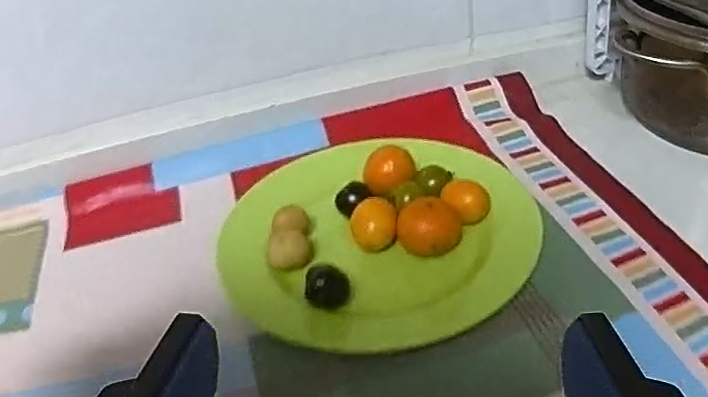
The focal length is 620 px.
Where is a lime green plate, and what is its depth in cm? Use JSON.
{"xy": [406, 304], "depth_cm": 36.9}
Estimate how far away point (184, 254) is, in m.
0.44
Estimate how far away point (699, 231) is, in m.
0.40
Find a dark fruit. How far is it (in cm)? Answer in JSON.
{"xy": [327, 290], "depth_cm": 35.9}
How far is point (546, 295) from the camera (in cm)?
37.1
